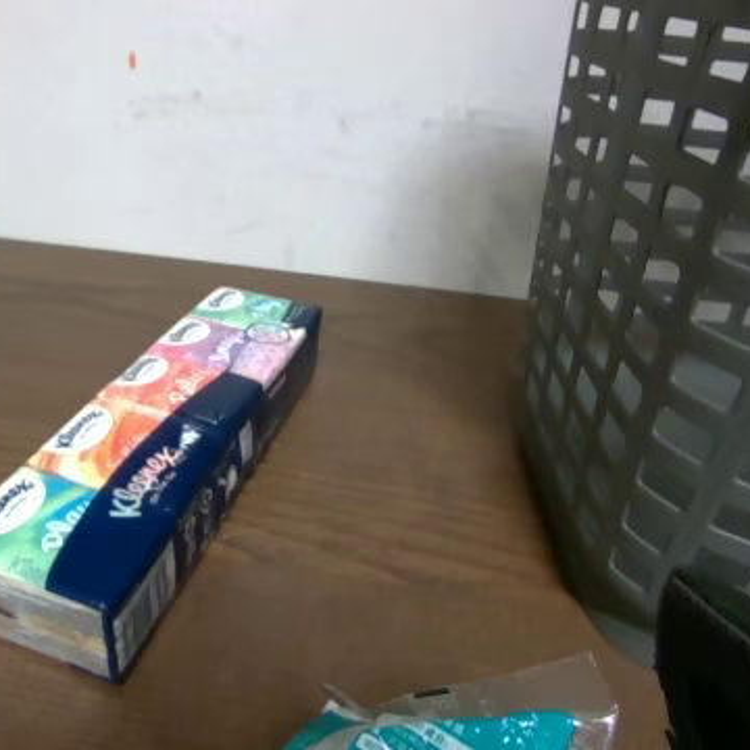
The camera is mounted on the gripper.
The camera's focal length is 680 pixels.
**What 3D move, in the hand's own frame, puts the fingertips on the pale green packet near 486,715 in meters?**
Right 0.058 m, down 0.094 m, forward 0.056 m.

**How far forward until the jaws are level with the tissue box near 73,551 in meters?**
0.127 m.

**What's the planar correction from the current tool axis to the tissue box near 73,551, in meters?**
Left 0.076 m, down 0.097 m.

